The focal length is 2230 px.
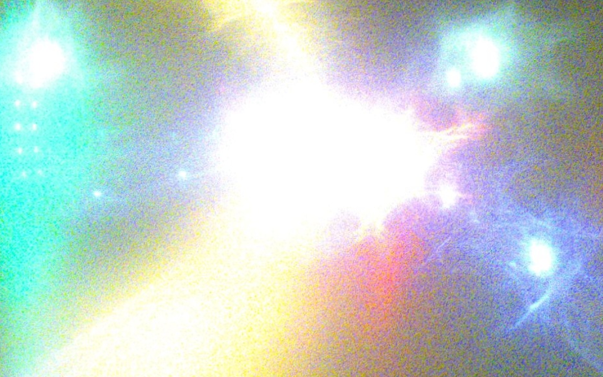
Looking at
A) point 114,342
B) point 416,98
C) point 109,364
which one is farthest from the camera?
point 416,98

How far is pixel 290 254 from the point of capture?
36.4 meters

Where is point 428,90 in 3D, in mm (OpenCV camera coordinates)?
(2078, -1575, 36317)

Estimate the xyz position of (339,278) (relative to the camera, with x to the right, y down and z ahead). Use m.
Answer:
(0.62, 1.45, 36.41)

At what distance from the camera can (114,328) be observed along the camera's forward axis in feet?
55.6

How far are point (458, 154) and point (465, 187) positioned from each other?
54 centimetres

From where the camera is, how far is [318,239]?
36530mm

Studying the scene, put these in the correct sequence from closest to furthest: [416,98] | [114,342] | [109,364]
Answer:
[109,364] → [114,342] → [416,98]

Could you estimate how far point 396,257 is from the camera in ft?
120

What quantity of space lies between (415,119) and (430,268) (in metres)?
2.43

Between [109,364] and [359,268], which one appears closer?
[109,364]

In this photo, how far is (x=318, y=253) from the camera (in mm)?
36388

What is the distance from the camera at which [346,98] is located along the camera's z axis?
119ft

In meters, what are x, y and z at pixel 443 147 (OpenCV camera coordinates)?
(2.33, -0.67, 36.48)

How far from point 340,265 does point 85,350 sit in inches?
833

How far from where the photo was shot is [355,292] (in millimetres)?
36498

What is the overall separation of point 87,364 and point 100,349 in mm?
543

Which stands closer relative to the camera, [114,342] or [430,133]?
[114,342]

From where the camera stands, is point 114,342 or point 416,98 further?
point 416,98

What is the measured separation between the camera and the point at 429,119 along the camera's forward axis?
36.5 metres

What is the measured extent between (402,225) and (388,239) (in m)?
0.32

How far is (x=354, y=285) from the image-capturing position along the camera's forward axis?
120 ft

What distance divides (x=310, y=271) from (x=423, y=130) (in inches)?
116
